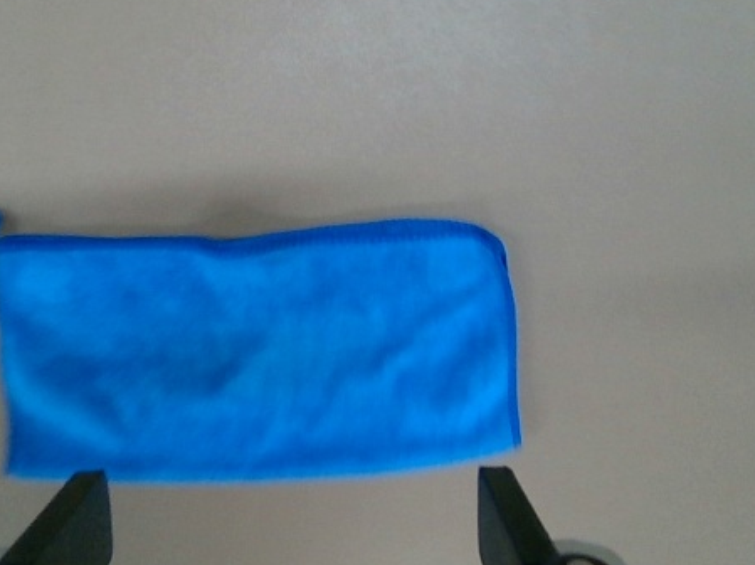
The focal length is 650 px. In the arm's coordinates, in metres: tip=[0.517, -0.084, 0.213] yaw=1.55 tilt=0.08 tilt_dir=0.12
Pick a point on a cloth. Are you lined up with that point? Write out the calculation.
Cloth: pixel (345, 348)
Going straight down, the gripper lands at: (310, 284)
Offset right in the image ≈ 0.020 m
Offset up in the image ≈ -0.038 m
Image right, in the arm's axes = (cos(yaw), sin(yaw)) = (cos(1.55), sin(1.55)) = (0.021, 1.000)
Image up, in the arm's axes = (-sin(yaw), cos(yaw)) = (-1.000, 0.021)
Move = offset right × image right + offset up × image up = 0.020 × (0.021, 1.000) + (-0.038) × (-1.000, 0.021) = (0.038, 0.019) m
Goal = tip + move = (0.517, -0.084) + (0.038, 0.019) = (0.555, -0.065) m
Distance to move = √(0.038² + 0.019²) = 0.042 m
Lined up (within 0.02 m)? 0.042 ≥ 0.02, so no
